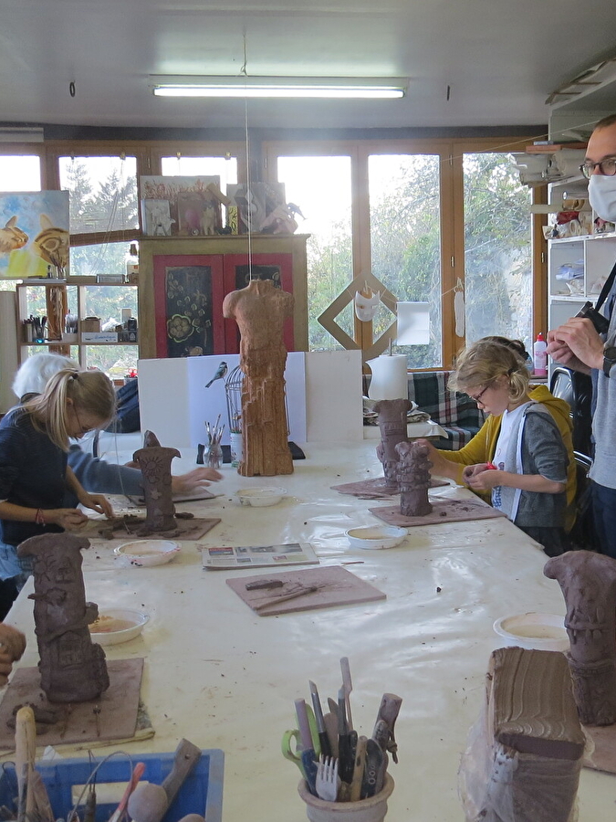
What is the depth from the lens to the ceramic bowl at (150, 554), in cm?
235.5
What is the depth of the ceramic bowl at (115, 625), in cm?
182.8
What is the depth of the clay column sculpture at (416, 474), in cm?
270.3
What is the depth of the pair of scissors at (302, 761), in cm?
96.8
